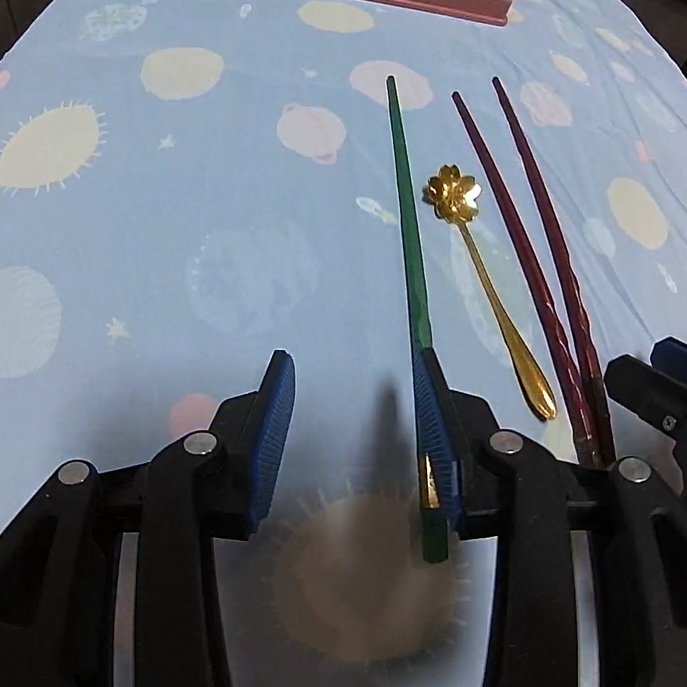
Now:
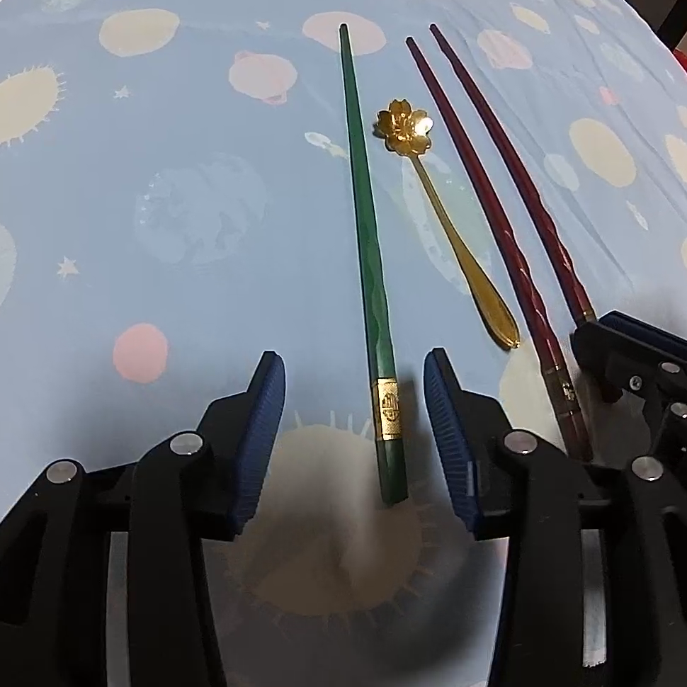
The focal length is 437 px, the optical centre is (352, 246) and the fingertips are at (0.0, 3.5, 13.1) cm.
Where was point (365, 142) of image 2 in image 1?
[415, 207]
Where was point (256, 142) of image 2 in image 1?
[308, 205]
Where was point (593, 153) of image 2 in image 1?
[629, 214]
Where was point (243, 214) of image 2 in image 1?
[297, 283]
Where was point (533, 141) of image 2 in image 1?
[574, 205]
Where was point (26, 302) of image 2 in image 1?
[73, 362]
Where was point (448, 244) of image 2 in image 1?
[493, 317]
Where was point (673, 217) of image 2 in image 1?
out of view
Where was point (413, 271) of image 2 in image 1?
[460, 346]
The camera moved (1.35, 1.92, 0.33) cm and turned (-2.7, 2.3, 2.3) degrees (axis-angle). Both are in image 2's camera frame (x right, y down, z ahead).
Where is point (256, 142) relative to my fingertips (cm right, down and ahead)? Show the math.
Match in image 1: (308, 205)
Lens distortion: too large to triangulate
Estimated depth ≈ 17.8 cm
Right of the camera ≈ -4.0 cm
Down from the camera ≈ -4.4 cm
From the fingertips = (right, down, depth) - fingertips = (-4.0, -4.4, 17.8) - (0.0, 3.5, 13.1) = (-4.0, -7.9, 4.7) cm
Would closing now pinch that exact spot? no
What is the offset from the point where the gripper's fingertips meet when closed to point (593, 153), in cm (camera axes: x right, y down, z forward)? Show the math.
Match in image 1: (629, 214)
Lens distortion: too large to triangulate
Estimated depth ≈ 22.5 cm
Right of the camera ≈ 14.2 cm
Down from the camera ≈ -5.5 cm
From the fingertips = (right, down, depth) - fingertips = (14.2, -5.5, 22.5) - (0.0, 3.5, 13.1) = (14.2, -9.0, 9.4) cm
Would closing now pinch that exact spot? no
